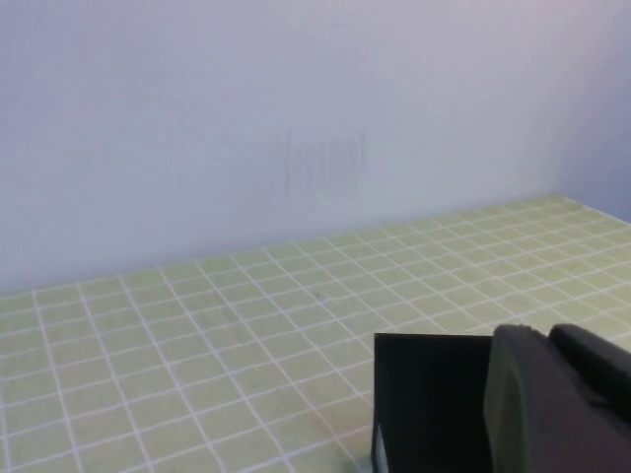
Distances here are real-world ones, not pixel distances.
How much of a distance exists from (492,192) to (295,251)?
39.8 cm

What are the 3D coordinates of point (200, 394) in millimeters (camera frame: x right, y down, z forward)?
(-104, 141, 558)

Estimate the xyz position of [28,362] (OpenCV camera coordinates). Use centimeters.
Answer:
(-28.3, 11.8, 59.8)

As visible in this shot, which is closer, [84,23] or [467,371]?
[467,371]

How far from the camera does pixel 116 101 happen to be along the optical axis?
69.1 centimetres

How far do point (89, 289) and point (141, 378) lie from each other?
20.5 centimetres

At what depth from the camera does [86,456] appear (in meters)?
0.484

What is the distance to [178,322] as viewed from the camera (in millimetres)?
673

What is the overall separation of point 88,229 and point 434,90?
1.737 ft

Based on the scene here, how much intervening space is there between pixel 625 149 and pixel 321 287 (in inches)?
29.27

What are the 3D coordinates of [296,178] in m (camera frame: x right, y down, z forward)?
(-0.023, -0.094, 0.852)

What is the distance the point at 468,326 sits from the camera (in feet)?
2.240

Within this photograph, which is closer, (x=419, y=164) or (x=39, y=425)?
(x=39, y=425)

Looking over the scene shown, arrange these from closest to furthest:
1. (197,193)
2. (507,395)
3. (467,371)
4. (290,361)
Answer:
(507,395)
(467,371)
(290,361)
(197,193)

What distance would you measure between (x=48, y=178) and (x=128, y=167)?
9.0 cm

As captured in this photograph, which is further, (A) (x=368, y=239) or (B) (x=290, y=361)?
(A) (x=368, y=239)

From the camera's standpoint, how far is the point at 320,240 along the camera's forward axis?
35.23 inches

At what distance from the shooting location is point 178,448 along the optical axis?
1.621 feet

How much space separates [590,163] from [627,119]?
0.344 feet

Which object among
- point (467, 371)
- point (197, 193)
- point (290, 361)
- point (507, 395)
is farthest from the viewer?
point (197, 193)

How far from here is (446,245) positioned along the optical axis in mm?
889

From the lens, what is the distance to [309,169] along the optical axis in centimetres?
85.6

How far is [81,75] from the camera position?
662 mm
